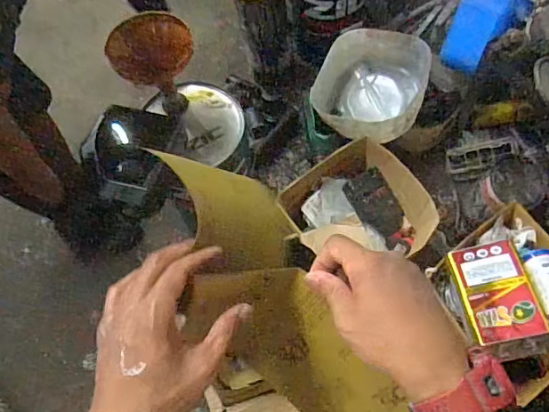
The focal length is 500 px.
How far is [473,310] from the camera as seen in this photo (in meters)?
1.079

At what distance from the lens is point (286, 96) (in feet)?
5.499

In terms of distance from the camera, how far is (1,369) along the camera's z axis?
4.571 ft

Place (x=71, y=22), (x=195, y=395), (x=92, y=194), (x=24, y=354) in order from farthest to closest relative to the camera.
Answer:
(x=71, y=22) > (x=24, y=354) > (x=92, y=194) > (x=195, y=395)

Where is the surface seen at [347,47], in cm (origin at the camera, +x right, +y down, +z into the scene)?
(21.5, -46.1, 148.9)

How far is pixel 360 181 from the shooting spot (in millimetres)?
1486

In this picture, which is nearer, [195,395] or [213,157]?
[195,395]

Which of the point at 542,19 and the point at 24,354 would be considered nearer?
the point at 542,19

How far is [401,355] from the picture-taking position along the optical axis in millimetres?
355

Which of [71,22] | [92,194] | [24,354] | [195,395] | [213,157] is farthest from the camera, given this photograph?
[71,22]

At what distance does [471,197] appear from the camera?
1.494m

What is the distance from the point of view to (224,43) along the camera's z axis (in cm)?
199.1

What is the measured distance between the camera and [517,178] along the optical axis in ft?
4.346

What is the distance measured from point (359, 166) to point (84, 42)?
4.133 feet

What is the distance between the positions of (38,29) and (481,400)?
2032 millimetres

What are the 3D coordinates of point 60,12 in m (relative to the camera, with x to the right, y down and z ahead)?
(-0.789, -0.717, 1.980)

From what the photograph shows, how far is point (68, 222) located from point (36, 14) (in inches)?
42.98

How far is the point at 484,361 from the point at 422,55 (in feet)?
4.081

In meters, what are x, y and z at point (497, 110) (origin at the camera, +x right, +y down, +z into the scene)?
(0.670, -0.285, 1.485)

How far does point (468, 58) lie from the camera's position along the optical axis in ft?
4.678

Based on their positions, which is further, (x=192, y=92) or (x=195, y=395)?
(x=192, y=92)

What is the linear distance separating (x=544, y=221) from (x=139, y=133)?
113.7cm

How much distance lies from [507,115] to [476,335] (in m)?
0.761
